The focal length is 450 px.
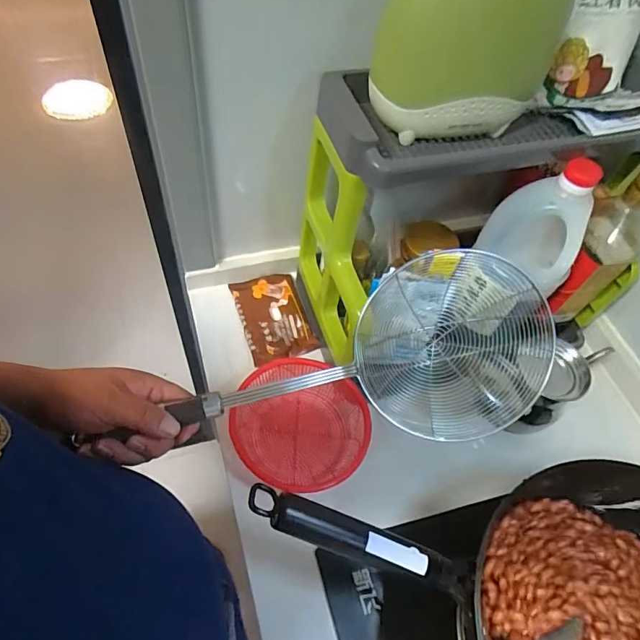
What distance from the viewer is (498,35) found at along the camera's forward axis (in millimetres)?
469

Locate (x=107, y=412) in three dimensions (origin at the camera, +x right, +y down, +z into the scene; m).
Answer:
(-0.163, 0.072, 0.333)

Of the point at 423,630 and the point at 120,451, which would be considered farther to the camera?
the point at 423,630

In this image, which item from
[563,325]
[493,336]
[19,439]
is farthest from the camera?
[563,325]

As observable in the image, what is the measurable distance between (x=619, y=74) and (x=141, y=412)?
2.057ft

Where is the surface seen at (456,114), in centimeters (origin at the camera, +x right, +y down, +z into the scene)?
(12.9, -19.4, 46.2)

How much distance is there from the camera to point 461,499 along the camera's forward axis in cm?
59.1

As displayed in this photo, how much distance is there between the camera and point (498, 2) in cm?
42.8

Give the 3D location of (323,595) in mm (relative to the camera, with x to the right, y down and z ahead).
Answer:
(4, 319, 504)

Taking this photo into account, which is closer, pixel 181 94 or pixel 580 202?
pixel 580 202

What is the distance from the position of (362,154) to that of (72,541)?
16.66 inches

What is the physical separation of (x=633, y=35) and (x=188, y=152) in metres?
0.549

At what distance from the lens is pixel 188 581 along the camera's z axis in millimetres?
340

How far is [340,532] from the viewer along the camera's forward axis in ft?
1.186

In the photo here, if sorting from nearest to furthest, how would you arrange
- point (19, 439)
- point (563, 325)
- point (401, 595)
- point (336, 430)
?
point (19, 439) < point (401, 595) < point (336, 430) < point (563, 325)

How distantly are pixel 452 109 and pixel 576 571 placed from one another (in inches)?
18.52

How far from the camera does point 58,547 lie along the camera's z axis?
1.054ft

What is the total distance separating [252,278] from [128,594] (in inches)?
19.66

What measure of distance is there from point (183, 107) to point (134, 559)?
22.47 inches

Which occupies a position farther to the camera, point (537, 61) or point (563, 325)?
point (563, 325)

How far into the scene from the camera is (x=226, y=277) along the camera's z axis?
2.358 ft

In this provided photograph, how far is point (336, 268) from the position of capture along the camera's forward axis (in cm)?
57.0

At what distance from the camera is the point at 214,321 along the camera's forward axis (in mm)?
748
